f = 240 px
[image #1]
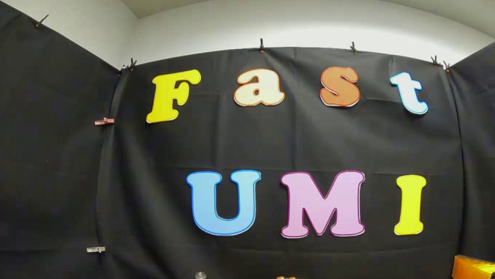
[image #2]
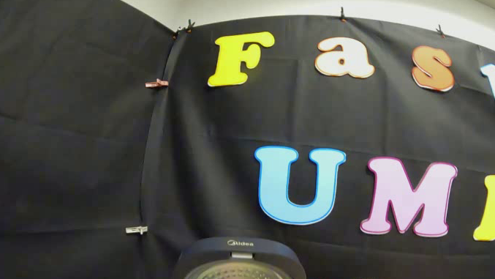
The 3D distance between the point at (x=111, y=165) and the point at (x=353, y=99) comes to 976 mm.
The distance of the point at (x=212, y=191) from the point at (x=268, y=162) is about 263 mm.
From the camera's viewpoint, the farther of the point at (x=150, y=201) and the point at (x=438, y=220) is the point at (x=150, y=201).
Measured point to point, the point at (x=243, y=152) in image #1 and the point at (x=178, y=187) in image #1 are 354 mm apart.
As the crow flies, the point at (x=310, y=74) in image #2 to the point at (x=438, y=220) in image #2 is 802 mm.
